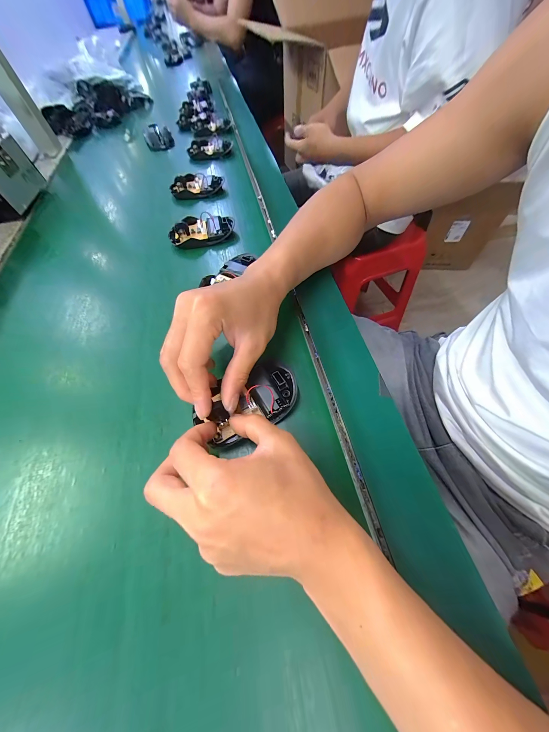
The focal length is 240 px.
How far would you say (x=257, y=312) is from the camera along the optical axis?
7.62 inches

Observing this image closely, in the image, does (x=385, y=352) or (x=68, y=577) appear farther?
(x=385, y=352)

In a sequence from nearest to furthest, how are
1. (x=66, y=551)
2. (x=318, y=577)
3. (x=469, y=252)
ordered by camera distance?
(x=318, y=577)
(x=66, y=551)
(x=469, y=252)

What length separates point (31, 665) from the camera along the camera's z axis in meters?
0.15

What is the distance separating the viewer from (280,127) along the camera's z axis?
1633 millimetres

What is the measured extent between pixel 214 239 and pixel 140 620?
1.305 ft

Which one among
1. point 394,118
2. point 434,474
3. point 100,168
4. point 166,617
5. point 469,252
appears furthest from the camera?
point 469,252

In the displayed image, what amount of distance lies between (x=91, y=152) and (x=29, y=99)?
172 mm

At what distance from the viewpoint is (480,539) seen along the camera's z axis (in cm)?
30.1

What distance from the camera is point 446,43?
36.5 centimetres

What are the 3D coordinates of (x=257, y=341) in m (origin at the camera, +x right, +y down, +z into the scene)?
(-0.014, -0.020, 0.200)

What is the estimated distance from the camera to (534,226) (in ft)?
0.64

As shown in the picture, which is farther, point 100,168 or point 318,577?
point 100,168

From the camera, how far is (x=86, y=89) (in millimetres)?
757

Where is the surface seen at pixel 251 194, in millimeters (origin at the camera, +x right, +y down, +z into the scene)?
(-41, -303, 430)

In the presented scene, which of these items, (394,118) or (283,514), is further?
(394,118)

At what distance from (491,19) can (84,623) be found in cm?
81.0

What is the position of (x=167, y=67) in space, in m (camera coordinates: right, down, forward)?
(-0.456, -1.273, 1.040)

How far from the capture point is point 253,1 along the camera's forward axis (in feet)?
3.77

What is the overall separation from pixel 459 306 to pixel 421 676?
5.175 feet

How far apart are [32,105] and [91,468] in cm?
80.5

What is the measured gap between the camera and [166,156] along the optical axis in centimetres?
55.0

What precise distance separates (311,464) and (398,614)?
0.251 ft
